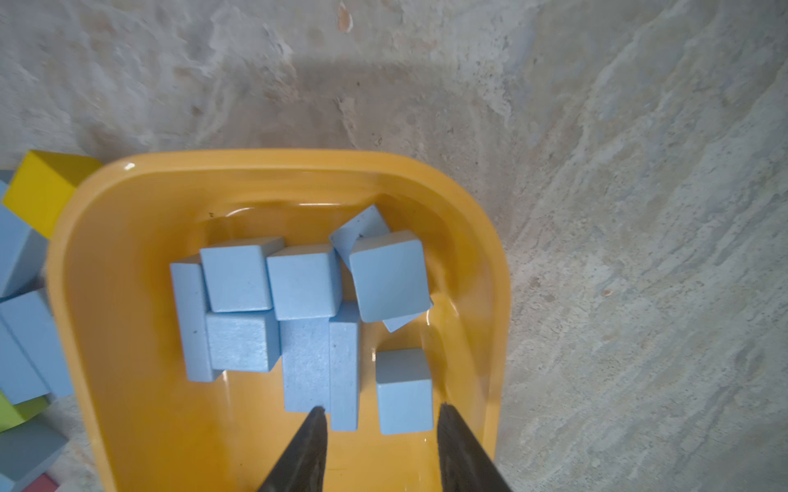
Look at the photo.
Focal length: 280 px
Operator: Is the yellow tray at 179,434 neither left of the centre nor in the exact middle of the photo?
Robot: no
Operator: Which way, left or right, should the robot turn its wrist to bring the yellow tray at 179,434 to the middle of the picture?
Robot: left
